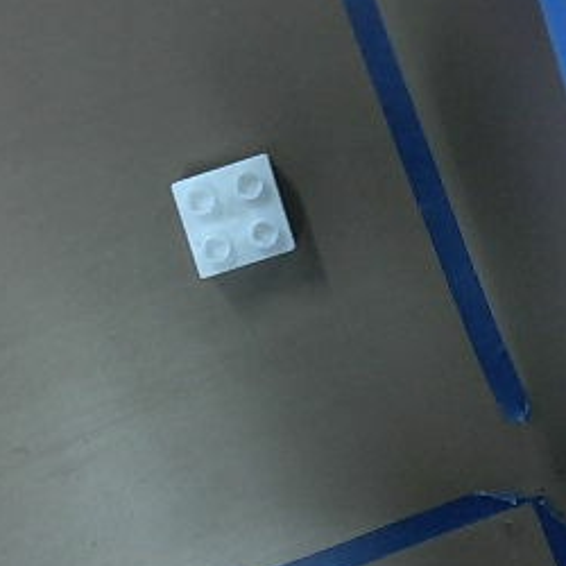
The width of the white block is 3.2 cm.
